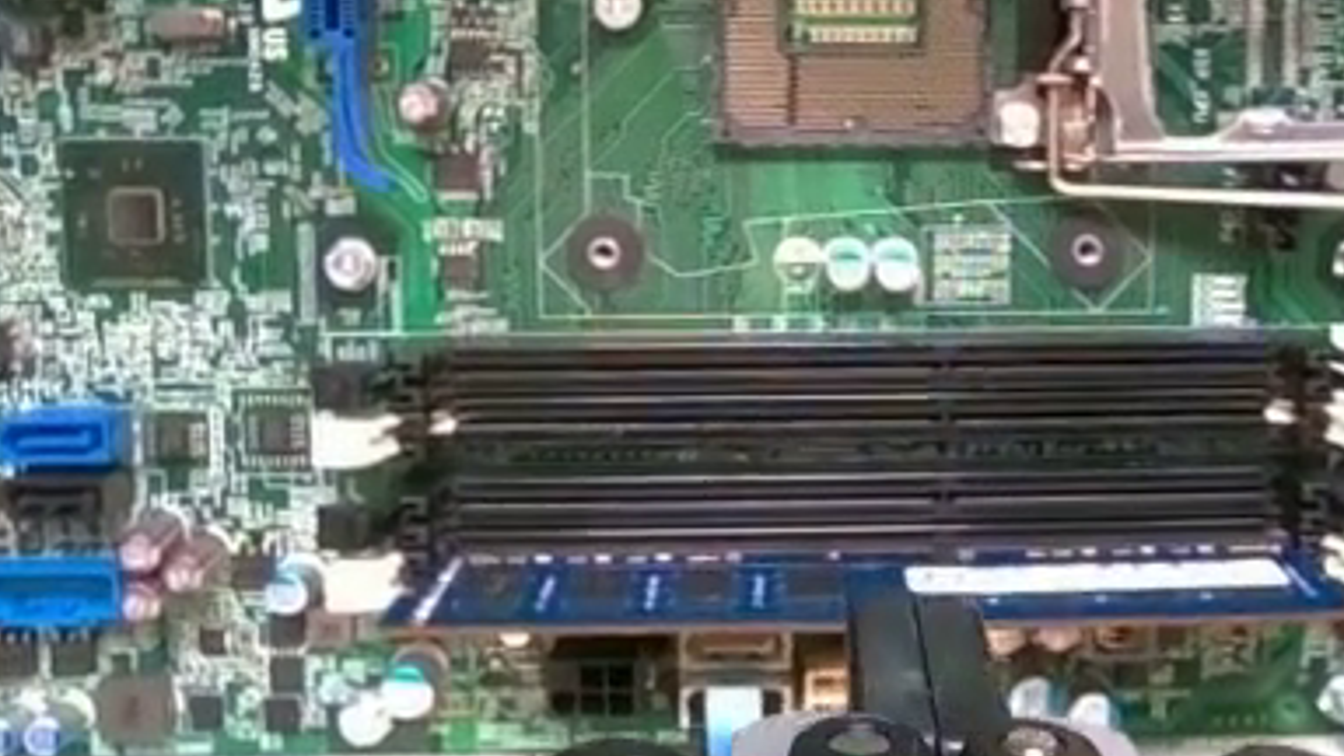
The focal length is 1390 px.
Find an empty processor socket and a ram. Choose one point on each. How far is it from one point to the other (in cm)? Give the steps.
Empty processor socket: pixel (852, 5), depth ≈ 21.0 cm
Ram: pixel (761, 589), depth ≈ 20.0 cm
Difference in the image plane ≈ 8.7 cm
Depth difference = 21.0 − 20.0 = 1.0 cm
Distance = √(difference in the image plane² + depth difference²) = √(8.7² + 1.0²) = 8.8 cm
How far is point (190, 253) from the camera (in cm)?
21.0
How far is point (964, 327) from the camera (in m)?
0.216
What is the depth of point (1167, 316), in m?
0.217
